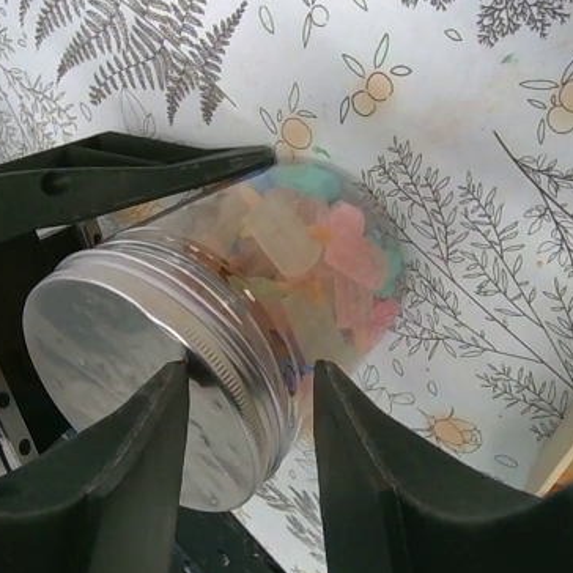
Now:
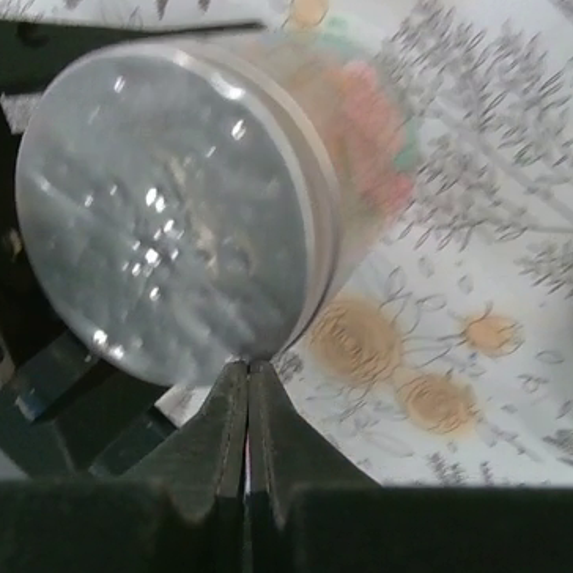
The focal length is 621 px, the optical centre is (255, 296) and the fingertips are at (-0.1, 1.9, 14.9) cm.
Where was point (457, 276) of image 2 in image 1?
[425, 379]
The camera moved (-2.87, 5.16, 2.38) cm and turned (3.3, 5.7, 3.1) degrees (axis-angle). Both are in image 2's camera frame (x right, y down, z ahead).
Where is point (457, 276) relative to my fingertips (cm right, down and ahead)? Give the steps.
Same point in image 1: (425, 379)
Lens distortion: small
Without the rotation = (425, 379) rotated by (-3.3, -5.7, -3.1) degrees = (366, 406)
Parallax in y = 406 - 276 = 130 px
Pixels from centre = 406 - 296 = 110 px
Depth = (focal length * move down - pixels from centre * move ahead) / parallax = (621 * 5.16 - 110 * 2.38) / 130 = (3204.36 - 261.8) / 130 = 2942.56 / 130 = 22.6 cm
Right of the camera = (x - centre x) * depth / focal length = (457 - 255) * 22.6 / 621 = 7.4 cm
Down from the camera = (y - centre y) * depth / focal length = (276 - 296) * 22.6 / 621 = -0.7 cm
From the fingertips = (right, down, depth) - fingertips = (7.4, -0.7, 22.6) - (-0.1, 1.9, 14.9) = (7.5, -2.6, 7.7) cm
Between the fingers? no
